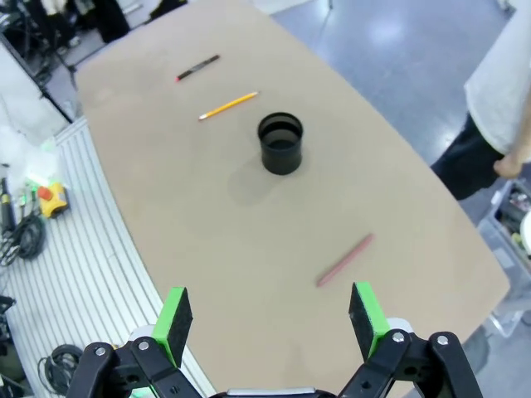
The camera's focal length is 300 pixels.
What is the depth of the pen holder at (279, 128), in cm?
58.5
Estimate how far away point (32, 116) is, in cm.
142.2
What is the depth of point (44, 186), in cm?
74.3
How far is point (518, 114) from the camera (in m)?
0.571
